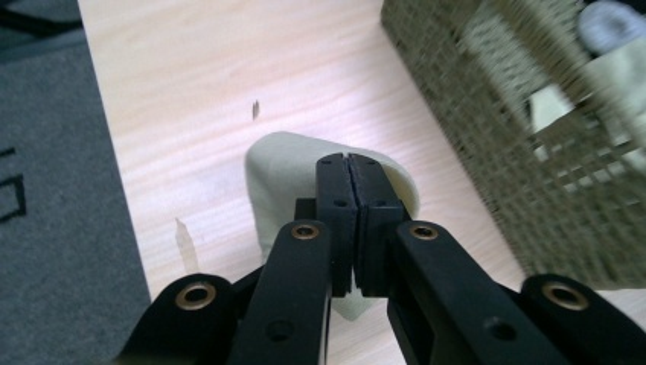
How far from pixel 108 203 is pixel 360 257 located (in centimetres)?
99.2

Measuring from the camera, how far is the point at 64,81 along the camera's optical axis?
1004 millimetres

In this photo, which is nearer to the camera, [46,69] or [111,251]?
[111,251]

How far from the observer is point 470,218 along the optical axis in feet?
0.802

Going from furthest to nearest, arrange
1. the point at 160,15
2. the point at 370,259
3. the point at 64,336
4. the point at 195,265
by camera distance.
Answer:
1. the point at 64,336
2. the point at 160,15
3. the point at 195,265
4. the point at 370,259

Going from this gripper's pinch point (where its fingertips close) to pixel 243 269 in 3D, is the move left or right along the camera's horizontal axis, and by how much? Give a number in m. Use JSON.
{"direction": "left", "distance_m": 0.065}

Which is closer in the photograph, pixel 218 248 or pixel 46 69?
pixel 218 248

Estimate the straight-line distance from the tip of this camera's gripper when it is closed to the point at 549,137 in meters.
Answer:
0.130

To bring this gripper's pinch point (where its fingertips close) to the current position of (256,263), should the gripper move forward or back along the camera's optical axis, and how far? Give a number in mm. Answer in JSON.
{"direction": "forward", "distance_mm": 116}

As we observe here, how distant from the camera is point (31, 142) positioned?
93.8 centimetres

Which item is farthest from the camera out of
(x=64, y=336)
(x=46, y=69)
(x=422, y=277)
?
(x=46, y=69)

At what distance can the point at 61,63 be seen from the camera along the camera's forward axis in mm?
1025

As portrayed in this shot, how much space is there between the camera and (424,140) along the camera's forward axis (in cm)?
26.4

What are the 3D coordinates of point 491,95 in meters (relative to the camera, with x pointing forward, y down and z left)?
(0.205, -0.055, -0.105)

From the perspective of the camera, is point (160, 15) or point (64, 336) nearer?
point (160, 15)

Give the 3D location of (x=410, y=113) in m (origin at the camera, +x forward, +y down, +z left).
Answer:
(0.271, -0.057, -0.072)

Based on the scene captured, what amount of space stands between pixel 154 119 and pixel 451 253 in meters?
0.258

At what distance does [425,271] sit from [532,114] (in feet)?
0.846

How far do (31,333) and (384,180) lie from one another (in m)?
1.056

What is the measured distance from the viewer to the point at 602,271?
0.567 ft

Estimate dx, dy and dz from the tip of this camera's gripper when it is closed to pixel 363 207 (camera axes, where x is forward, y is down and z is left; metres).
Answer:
(-0.024, 0.005, -0.001)

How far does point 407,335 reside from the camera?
7.4cm

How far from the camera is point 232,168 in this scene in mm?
250

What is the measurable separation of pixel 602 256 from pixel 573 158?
0.175 ft

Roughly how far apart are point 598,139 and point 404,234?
0.134 metres

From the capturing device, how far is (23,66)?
40.06 inches

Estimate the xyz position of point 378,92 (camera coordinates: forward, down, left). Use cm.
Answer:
(27.7, -7.6, -4.6)
